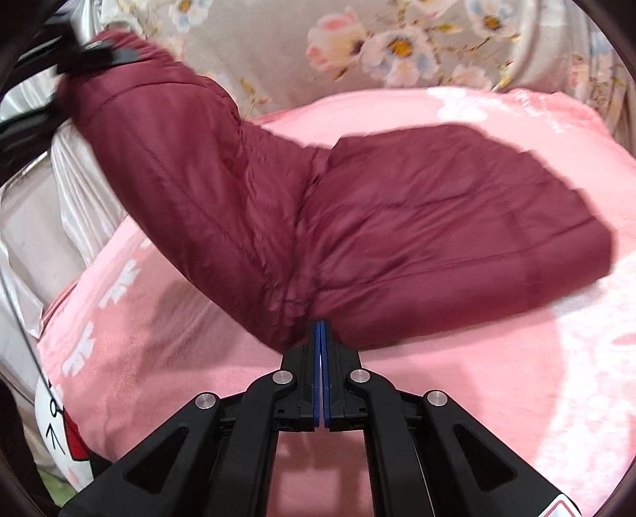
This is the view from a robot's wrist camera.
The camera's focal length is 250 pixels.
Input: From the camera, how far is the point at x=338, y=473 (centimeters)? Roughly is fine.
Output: 10 cm
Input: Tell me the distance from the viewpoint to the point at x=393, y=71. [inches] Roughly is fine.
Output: 20 in
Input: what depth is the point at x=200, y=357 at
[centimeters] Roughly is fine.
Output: 19 cm
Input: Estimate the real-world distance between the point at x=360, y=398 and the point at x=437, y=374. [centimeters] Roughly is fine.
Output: 8 cm
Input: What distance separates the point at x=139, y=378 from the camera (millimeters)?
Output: 187 mm
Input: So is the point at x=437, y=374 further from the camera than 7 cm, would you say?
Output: Yes
